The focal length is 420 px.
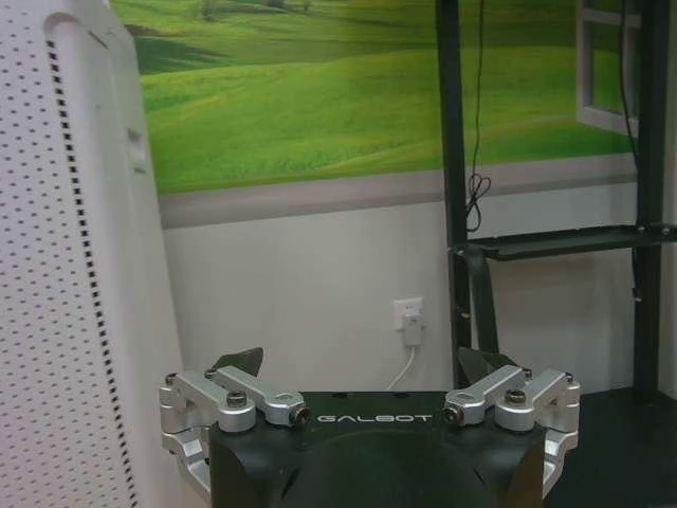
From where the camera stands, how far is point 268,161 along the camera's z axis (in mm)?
1037

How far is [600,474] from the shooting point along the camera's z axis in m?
0.90

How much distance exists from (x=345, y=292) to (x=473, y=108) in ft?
1.94

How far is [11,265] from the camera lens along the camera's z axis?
21.10 inches

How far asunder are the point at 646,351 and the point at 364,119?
0.98 m

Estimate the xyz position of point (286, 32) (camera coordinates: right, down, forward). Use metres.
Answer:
(-0.132, -0.550, 0.999)

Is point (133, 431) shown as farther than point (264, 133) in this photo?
No

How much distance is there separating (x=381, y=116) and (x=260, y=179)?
0.34 meters

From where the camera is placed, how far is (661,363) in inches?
45.96

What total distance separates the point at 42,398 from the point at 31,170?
0.31 m

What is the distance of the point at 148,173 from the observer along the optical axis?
770 mm

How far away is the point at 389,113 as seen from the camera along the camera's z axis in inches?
41.85

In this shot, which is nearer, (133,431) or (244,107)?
(133,431)

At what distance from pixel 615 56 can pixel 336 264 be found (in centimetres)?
94.7

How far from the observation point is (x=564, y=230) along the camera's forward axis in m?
1.14

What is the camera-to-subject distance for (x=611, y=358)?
1.27 metres

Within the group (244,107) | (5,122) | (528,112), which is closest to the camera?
(5,122)

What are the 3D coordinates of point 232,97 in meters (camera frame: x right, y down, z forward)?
(-0.262, -0.392, 1.002)

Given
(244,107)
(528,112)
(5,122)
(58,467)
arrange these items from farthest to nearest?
(528,112), (244,107), (58,467), (5,122)

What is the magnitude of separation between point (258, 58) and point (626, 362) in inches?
54.24

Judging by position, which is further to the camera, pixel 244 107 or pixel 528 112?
pixel 528 112

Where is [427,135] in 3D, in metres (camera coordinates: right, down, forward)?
(0.227, -0.324, 1.085)

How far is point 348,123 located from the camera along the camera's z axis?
105.2 centimetres
